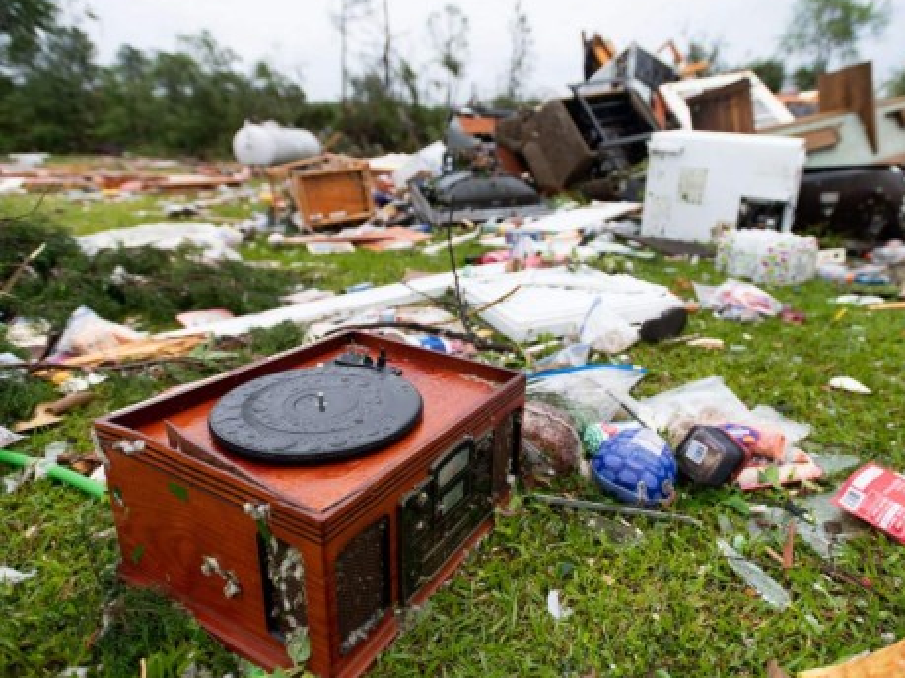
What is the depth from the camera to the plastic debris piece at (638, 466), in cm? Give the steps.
Edge pixels: (590, 466), (677, 466)
Actual span across the line of sight ≈ 30.5 cm
Span in pixels = 677 - 590 = 87 px
Focal length ≈ 560 px
Distance = focal length × actual span / span in pixels = 560 × 30.5 / 87 = 196.3 cm
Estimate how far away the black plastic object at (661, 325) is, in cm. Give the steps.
Edge pixels: (640, 337), (689, 313)
Actual span across the line of sight ≈ 33.6 cm
Span in pixels = √((689 - 640)² + (337 - 313)²) = 55 px
Distance = focal length × actual span / span in pixels = 560 × 33.6 / 55 = 342.1 cm
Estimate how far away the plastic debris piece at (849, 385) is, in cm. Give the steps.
Edge pixels: (827, 383), (872, 392)
Actual span across the line of sight ≈ 23.9 cm
Span in pixels = √((872 - 827)² + (392 - 383)²) = 46 px
Distance = focal length × actual span / span in pixels = 560 × 23.9 / 46 = 291.0 cm
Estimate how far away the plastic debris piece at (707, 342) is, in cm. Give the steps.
Edge pixels: (687, 340), (724, 345)
Actual span across the line of sight ≈ 22.9 cm
Span in pixels = √((724 - 687)² + (345 - 340)²) = 37 px
Distance = focal length × actual span / span in pixels = 560 × 22.9 / 37 = 346.6 cm
